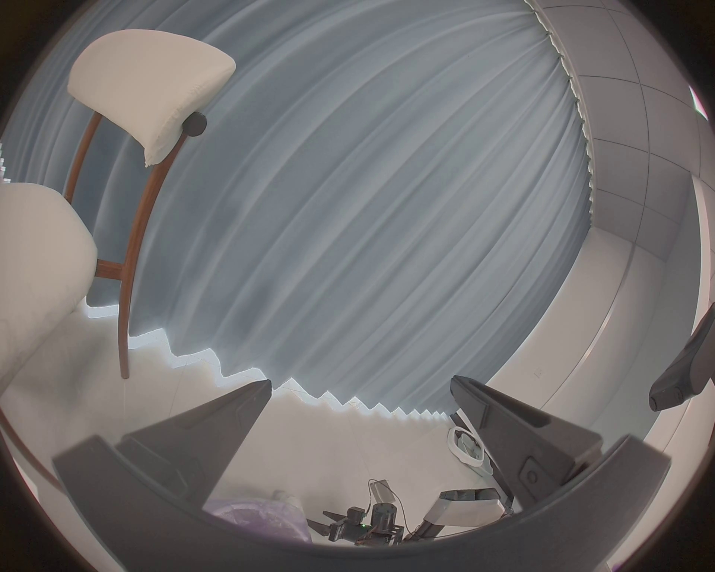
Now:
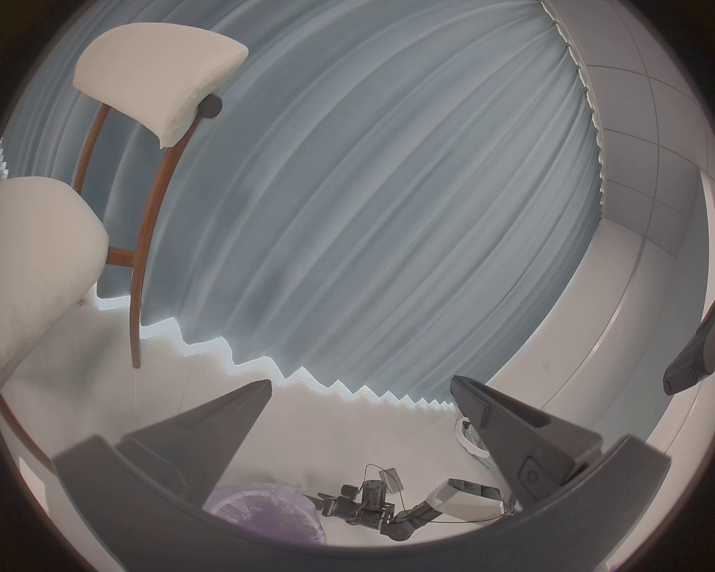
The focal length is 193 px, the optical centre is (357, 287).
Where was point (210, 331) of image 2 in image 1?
[198, 343]
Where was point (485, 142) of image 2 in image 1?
[474, 155]
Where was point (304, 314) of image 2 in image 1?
[293, 326]
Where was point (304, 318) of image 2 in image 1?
[293, 330]
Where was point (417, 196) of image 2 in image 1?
[406, 210]
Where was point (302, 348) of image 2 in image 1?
[291, 361]
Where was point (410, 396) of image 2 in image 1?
[402, 407]
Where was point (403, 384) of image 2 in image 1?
[394, 396]
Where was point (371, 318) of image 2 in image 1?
[360, 330]
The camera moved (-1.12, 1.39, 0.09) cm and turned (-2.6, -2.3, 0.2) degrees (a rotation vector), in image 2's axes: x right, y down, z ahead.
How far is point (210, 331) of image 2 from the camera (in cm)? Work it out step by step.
Same point in image 1: (198, 343)
Lens distortion: too large to triangulate
Depth ≈ 57.6 cm
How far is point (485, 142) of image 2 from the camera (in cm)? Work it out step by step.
Same point in image 1: (474, 155)
Lens distortion: too large to triangulate
Depth ≈ 50.3 cm
